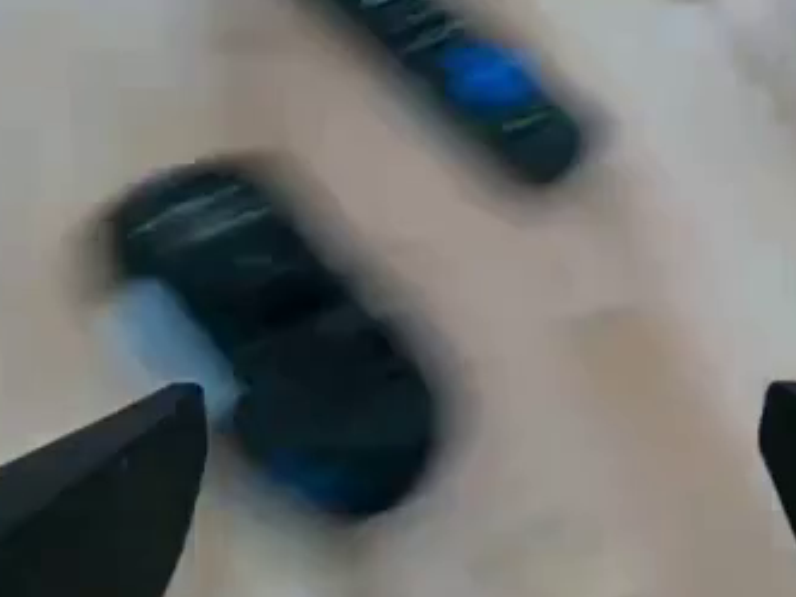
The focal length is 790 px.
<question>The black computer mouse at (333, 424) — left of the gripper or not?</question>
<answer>Yes</answer>
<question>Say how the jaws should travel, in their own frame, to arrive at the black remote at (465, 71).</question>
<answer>0.006 meters right; 0.031 meters up; 0.191 meters forward</answer>
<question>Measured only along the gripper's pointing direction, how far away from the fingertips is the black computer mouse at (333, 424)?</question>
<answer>0.069 meters</answer>
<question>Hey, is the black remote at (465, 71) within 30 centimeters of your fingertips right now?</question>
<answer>Yes</answer>
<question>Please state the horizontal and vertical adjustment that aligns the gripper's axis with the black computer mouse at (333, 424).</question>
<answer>0.031 meters left; 0.040 meters down</answer>
